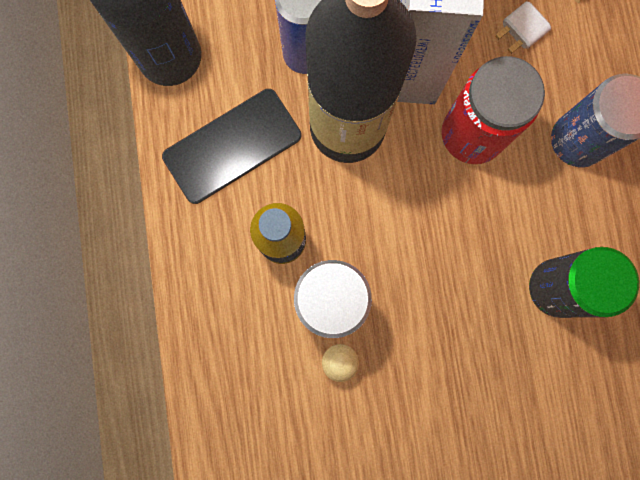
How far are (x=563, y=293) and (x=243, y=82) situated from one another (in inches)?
16.51

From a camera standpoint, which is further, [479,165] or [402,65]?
[479,165]

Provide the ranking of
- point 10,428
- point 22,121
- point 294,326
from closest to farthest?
point 294,326
point 10,428
point 22,121

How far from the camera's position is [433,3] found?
1.709 feet

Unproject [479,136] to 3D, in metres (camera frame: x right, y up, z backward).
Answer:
(0.158, 0.102, -0.630)

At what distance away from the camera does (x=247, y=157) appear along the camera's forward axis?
72.1cm

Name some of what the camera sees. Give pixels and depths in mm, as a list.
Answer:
- jar (493,109): 592 mm
- phone (231,146): 723 mm

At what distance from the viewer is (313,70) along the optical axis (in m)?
0.513

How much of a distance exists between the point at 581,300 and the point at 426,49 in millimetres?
273

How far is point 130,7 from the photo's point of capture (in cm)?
55.7

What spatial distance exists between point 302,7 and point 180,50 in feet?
0.482

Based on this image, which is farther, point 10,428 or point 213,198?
point 10,428

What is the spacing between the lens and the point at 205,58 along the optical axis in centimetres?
74.4

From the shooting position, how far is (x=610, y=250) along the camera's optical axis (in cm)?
59.5

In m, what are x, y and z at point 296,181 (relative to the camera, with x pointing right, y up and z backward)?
(-0.027, 0.067, -0.726)

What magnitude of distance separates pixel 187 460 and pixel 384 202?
35.6 centimetres

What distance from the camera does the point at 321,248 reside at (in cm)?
71.7

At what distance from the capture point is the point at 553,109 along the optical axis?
73.7 centimetres
